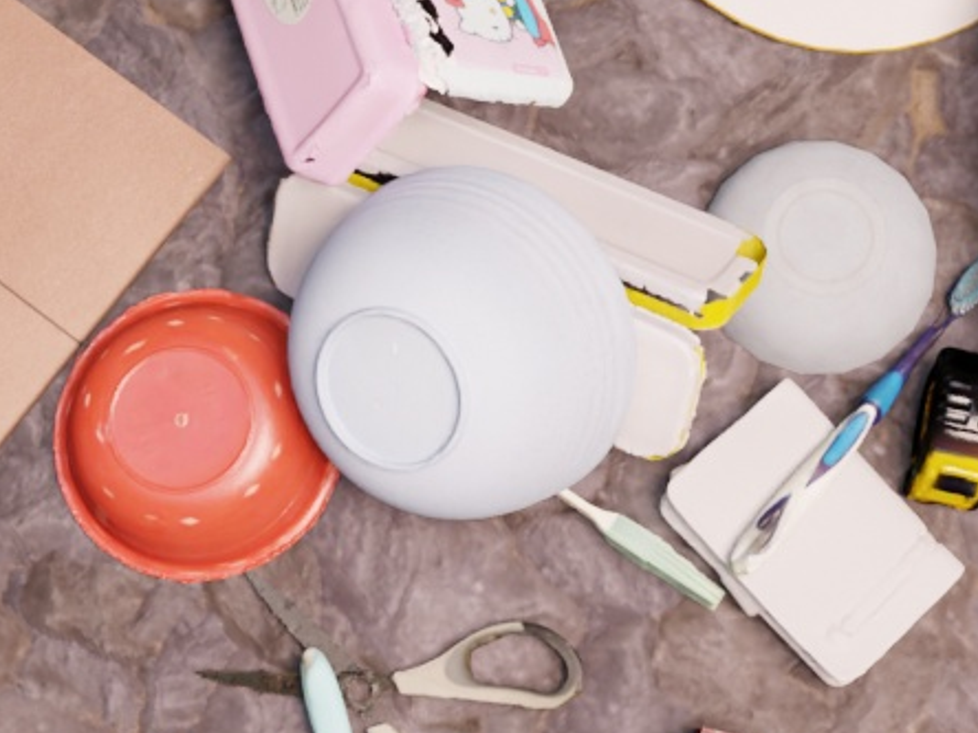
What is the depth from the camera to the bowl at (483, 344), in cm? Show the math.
Opposite edges: (461, 166), (461, 521)
Physical size parallel to the image plane: about 14.3 cm
Size in the image = 521 - 166 = 355 px
Focal length: about 2020 px
Distance = focal length * physical size / size in the image = 2020 * 14.3 / 355 = 81.4 cm
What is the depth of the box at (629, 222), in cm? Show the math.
Opposite edges: (284, 178), (706, 373)
Physical size parallel to the image plane: about 20.2 cm
Size in the image = sqrt((706 - 284)^2 + (373 - 178)^2) = 465 px
Distance = focal length * physical size / size in the image = 2020 * 20.2 / 465 = 87.8 cm
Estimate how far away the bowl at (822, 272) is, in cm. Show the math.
Opposite edges: (822, 140), (822, 375)
Physical size parallel to the image plane: about 10.3 cm
Size in the image = 375 - 140 = 235 px
Distance = focal length * physical size / size in the image = 2020 * 10.3 / 235 = 88.5 cm
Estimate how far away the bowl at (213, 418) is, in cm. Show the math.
Opposite edges: (196, 289), (194, 582)
Physical size parallel to the image plane: about 12.7 cm
Size in the image = sqrt((196 - 194)^2 + (582 - 289)^2) = 293 px
Distance = focal length * physical size / size in the image = 2020 * 12.7 / 293 = 87.6 cm
